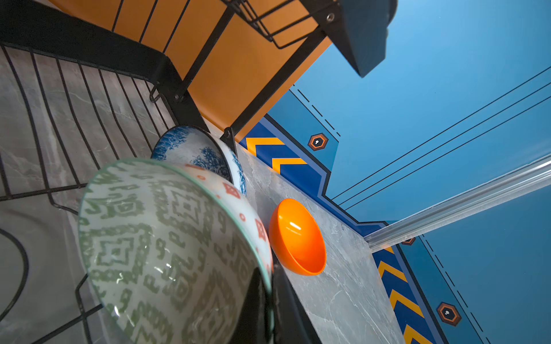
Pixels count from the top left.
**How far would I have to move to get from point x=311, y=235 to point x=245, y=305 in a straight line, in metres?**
roughly 0.292m

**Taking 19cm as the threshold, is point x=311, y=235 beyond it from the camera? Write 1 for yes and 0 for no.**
1

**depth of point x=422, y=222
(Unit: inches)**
roughly 23.9in

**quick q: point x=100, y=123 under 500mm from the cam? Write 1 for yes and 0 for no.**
1

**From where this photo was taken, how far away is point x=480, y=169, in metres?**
roughly 0.503m

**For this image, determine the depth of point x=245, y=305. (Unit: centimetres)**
roughly 6.9cm

